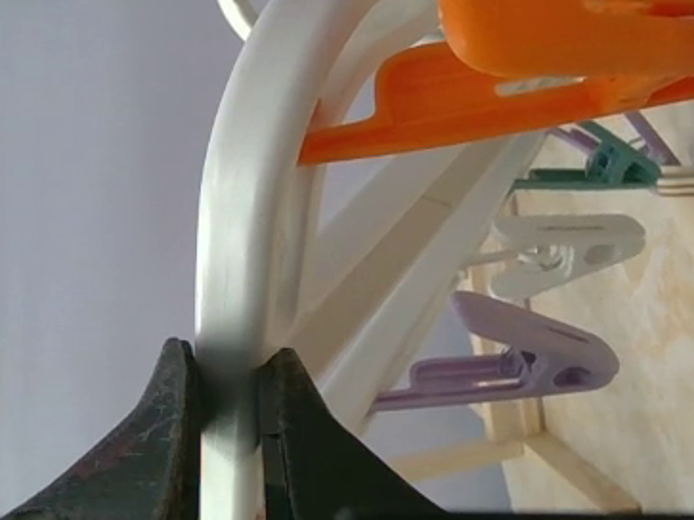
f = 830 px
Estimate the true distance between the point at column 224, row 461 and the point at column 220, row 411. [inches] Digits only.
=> 0.5
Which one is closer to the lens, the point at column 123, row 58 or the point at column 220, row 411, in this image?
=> point at column 220, row 411
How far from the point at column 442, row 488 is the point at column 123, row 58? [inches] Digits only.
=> 21.6
